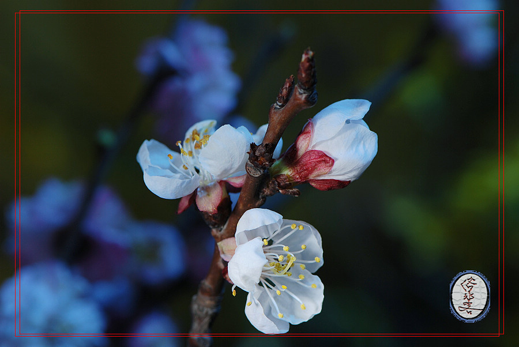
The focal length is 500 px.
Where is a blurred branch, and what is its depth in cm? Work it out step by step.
Location: (102, 166)
Endpoints: (59, 255), (163, 66)
Apparent span = √((163 − 59)² + (255 − 66)²) = 216 px
Physical span ≈ 8.8 cm
Distance from the camera = focal length × physical span ÷ apparent span = 500 × 8.8 ÷ 216 = 20.4 cm
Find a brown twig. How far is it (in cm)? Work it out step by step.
Location: (252, 189)
Endpoints: (188, 343), (310, 51)
Apparent span = √((310 − 188)² + (343 − 51)²) = 316 px
Physical span ≈ 7.6 cm
Distance from the camera = focal length × physical span ÷ apparent span = 500 × 7.6 ÷ 316 = 12.0 cm
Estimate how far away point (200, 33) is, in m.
0.218
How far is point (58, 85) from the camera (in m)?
0.258
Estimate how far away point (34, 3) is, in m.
0.251
